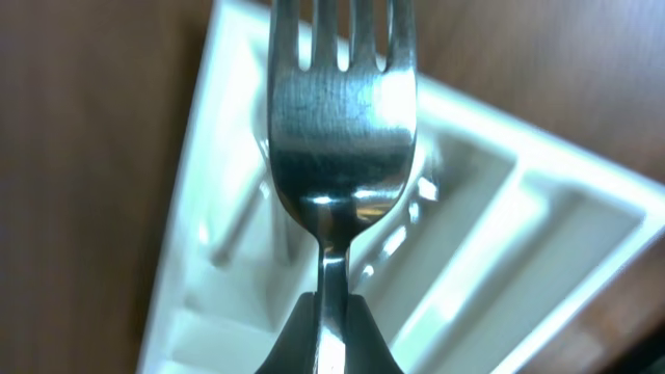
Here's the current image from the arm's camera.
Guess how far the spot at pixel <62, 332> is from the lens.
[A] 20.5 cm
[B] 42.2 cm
[B] 42.2 cm
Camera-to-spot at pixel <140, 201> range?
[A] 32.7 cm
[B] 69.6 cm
[A] 32.7 cm
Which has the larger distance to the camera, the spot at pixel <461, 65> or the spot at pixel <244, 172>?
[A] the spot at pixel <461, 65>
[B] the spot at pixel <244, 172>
[B] the spot at pixel <244, 172>
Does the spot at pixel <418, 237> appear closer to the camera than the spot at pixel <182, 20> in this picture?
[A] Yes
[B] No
[B] No
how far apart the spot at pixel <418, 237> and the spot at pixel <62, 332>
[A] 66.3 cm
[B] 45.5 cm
[B] 45.5 cm
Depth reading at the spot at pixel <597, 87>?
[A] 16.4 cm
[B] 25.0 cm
[B] 25.0 cm
